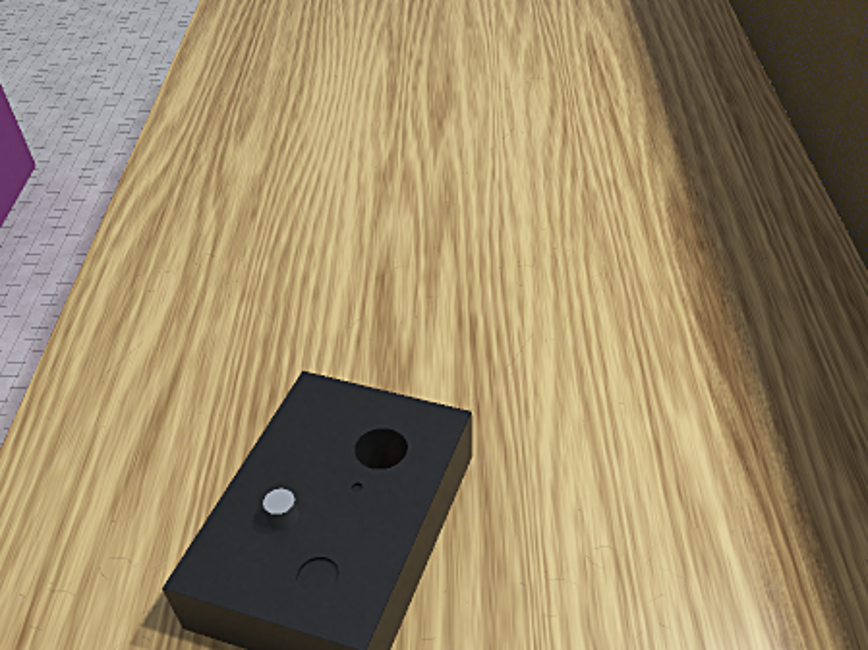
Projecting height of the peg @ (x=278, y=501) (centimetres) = 1.8 cm
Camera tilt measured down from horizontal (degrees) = 42 deg
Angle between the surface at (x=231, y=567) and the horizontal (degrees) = 0 deg
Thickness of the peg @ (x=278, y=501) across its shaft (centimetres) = 2.1 cm
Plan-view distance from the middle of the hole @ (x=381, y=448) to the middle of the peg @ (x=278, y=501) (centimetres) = 8.8 cm
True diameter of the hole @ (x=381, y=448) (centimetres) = 4.0 cm
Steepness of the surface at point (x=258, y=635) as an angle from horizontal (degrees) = 90 deg
